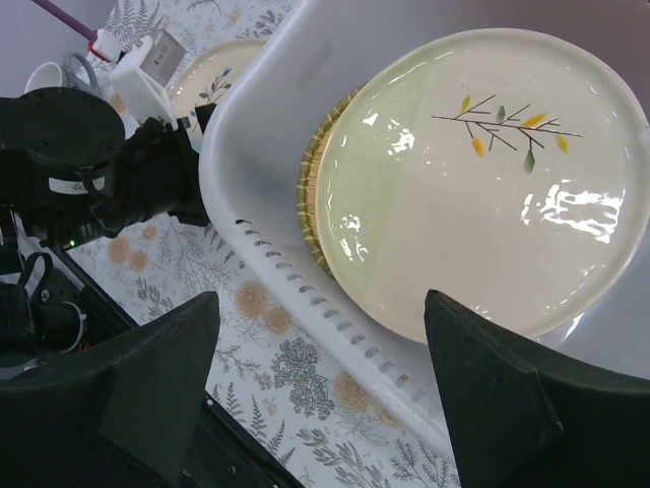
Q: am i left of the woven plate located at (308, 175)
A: No
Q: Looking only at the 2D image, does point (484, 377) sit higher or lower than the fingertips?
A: Lower
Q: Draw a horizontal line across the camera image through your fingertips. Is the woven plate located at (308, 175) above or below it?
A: Above
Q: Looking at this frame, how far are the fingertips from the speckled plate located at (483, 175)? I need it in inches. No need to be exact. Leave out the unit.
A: 6
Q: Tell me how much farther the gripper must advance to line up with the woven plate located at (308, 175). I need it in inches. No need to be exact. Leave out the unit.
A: 7
